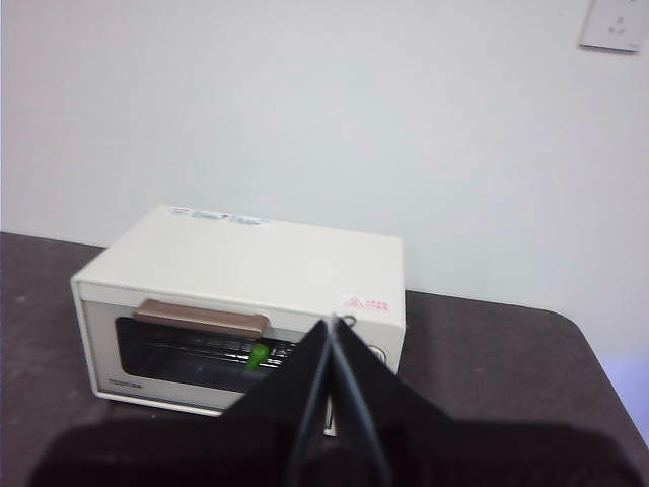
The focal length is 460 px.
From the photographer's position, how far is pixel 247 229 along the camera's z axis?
61.4 cm

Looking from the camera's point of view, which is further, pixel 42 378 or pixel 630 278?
pixel 630 278

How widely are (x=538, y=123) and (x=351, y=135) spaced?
29.3cm

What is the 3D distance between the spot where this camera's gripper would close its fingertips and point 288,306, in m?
0.34

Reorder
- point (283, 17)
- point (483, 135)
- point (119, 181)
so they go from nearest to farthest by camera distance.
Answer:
1. point (283, 17)
2. point (483, 135)
3. point (119, 181)

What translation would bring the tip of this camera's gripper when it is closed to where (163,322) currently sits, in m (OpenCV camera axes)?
(-0.169, 0.054, 0.326)

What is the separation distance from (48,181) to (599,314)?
106.4 centimetres

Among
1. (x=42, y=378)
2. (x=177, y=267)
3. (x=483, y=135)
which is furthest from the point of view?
(x=483, y=135)

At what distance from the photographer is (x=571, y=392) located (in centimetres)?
68.5

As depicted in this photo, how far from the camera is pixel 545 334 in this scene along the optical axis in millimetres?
807

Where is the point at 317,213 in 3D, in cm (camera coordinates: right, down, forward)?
(-2.7, -5.2, 83.0)

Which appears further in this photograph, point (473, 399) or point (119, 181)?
point (119, 181)

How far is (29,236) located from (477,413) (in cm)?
89.1

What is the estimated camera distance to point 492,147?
2.431 feet

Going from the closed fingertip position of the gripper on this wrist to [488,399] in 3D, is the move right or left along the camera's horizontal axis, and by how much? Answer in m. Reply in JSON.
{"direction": "right", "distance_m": 0.222}

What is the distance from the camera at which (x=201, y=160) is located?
0.81 metres

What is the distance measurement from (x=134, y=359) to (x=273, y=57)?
18.97 inches

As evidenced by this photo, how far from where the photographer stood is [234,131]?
77.5cm

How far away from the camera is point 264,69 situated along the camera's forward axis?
0.72 meters

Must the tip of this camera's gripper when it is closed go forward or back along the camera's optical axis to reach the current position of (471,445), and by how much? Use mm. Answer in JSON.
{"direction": "back", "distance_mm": 79}

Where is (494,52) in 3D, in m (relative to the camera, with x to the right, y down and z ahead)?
(0.239, -0.281, 0.679)

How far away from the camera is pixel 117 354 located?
1.741 feet

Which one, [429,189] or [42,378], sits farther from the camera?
[429,189]

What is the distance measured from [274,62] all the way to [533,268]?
1.882 feet

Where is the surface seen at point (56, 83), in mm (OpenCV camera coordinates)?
(-465, -267, 773)

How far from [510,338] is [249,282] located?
1.643 feet

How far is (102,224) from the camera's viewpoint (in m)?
0.90
